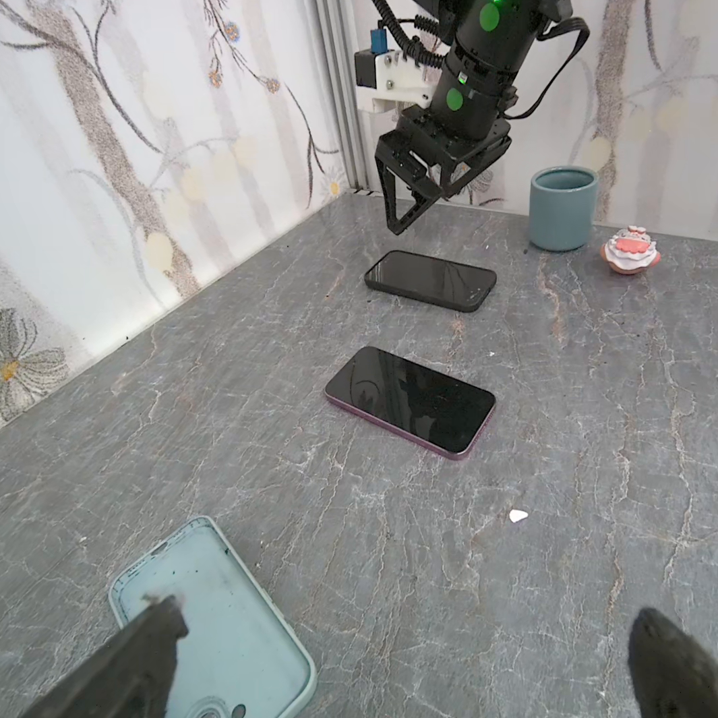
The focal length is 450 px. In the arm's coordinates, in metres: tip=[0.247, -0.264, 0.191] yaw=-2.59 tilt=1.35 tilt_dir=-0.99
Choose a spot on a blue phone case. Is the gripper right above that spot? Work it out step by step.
Blue phone case: at (223, 638)
Going straight down, the gripper lands: below the image
Offset right in the image ≈ -0.132 m
Offset up in the image ≈ 0.074 m
Image right, in the arm's axes = (cos(yaw), sin(yaw)) = (cos(-2.59), sin(-2.59)) = (-0.852, -0.524)
Image up, in the arm's axes = (-sin(yaw), cos(yaw)) = (0.524, -0.852)
Move = offset right * image right + offset up * image up = -0.132 * (-0.852, -0.524) + 0.074 * (0.524, -0.852) = (0.151, 0.006) m
Target = tip + move = (0.247, -0.264) + (0.151, 0.006) = (0.398, -0.258) m
Length of the move = sqrt(0.151^2 + 0.006^2) = 0.151 m
Lined up (within 0.02 m)? 0.151 >= 0.02, so no
